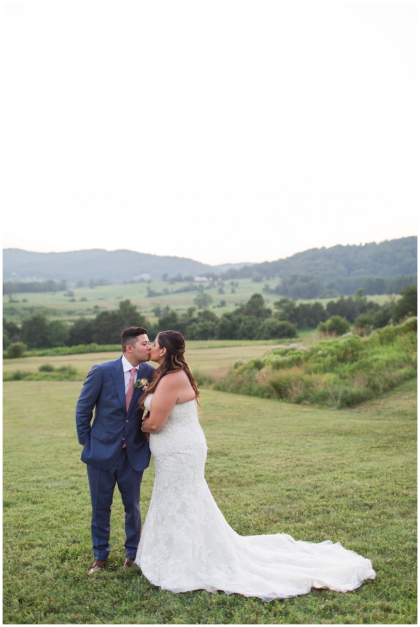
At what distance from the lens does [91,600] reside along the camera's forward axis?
3.48 m

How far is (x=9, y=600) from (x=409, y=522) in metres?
4.37

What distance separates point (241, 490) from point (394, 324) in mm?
19819

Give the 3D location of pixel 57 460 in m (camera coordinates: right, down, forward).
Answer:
(-3.23, 3.12, 8.68)

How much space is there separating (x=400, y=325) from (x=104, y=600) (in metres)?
16.7

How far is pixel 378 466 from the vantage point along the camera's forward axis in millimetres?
7109

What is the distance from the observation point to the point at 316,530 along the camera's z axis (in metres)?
4.76

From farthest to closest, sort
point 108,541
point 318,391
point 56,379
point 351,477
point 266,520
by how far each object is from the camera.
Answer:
point 56,379 → point 318,391 → point 351,477 → point 266,520 → point 108,541

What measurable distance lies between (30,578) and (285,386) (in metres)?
12.1

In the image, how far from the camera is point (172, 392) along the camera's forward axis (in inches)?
144

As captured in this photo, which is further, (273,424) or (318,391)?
(318,391)

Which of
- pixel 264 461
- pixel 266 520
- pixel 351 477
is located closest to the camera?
pixel 266 520

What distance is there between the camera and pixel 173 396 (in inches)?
144

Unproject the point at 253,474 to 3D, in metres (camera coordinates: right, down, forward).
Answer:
(0.76, 2.80, 7.12)

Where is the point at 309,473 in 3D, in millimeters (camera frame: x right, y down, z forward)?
(1703, 2748, 7031)

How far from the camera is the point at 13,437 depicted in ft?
36.4

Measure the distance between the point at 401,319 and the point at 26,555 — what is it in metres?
21.1

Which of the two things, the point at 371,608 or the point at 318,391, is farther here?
the point at 318,391

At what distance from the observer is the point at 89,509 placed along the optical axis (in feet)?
19.1

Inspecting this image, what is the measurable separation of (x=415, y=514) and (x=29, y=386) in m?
22.5

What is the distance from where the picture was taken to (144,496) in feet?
21.0

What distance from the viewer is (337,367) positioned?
51.1 feet

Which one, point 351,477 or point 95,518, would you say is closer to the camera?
point 95,518
